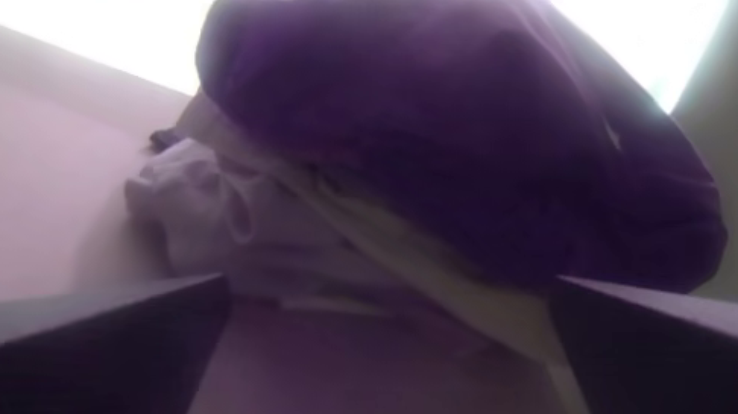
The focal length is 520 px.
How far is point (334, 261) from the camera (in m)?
0.30
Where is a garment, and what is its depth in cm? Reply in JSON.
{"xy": [527, 196], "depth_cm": 30.8}
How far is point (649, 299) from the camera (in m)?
0.07
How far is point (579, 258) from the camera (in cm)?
31.6
